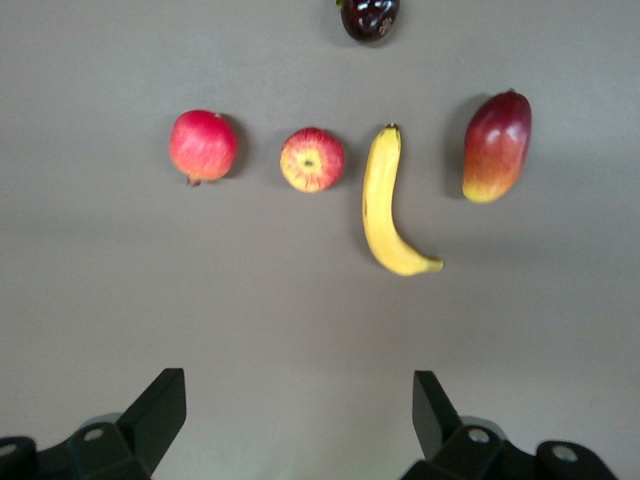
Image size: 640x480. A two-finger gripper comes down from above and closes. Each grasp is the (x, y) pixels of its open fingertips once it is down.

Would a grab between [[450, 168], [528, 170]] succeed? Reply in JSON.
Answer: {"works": true}

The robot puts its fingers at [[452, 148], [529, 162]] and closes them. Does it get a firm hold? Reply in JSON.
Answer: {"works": true}

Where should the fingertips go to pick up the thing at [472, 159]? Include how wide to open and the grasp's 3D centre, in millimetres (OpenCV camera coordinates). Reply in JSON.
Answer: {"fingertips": [[455, 146], [530, 148]], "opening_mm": 83, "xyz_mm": [192, -109, 435]}

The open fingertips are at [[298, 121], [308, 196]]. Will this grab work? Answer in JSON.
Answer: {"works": true}

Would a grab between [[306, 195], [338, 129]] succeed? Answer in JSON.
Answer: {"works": true}

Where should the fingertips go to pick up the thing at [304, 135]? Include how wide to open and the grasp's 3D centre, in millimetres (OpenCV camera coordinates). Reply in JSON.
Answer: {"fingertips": [[287, 128], [339, 188]], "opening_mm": 90, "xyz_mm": [-11, -99, 449]}

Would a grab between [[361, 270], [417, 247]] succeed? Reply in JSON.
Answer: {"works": false, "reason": "off_balance"}

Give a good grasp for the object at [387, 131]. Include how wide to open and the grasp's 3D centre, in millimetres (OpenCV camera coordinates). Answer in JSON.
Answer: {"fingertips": [[355, 225], [400, 207]], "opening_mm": 61, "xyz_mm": [69, -35, 489]}

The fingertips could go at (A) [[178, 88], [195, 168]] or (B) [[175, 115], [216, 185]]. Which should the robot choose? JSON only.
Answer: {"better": "B", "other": "finger_hits_object"}

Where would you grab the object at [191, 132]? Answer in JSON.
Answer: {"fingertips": [[197, 104], [214, 183]]}

